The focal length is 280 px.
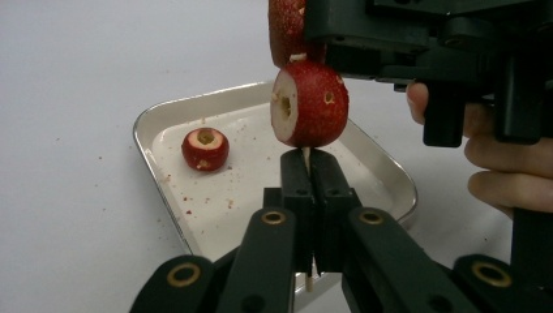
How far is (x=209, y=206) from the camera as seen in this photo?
166mm

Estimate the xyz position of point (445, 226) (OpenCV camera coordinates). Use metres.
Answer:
(0.117, 0.048, 0.195)

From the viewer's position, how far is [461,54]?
128 mm

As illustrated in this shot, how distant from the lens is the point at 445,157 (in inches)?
9.82

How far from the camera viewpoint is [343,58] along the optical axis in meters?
0.12

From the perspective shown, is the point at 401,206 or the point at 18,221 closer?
the point at 18,221

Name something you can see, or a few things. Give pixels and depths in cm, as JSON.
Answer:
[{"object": "small metal tray", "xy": [162, 118], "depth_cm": 19.8}]

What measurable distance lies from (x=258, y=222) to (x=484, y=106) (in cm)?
12.9

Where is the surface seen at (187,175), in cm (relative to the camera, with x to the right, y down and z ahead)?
(-5.7, 1.2, 17.9)

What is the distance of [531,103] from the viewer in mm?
97

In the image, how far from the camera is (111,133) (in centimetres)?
19.4

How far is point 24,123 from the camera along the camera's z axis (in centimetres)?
18.6

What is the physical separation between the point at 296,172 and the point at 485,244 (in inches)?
7.10

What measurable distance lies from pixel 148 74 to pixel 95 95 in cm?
4.7

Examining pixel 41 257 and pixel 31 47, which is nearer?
pixel 41 257

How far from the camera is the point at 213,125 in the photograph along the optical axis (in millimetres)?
214

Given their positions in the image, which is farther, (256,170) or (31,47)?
(31,47)

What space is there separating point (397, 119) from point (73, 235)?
0.27m
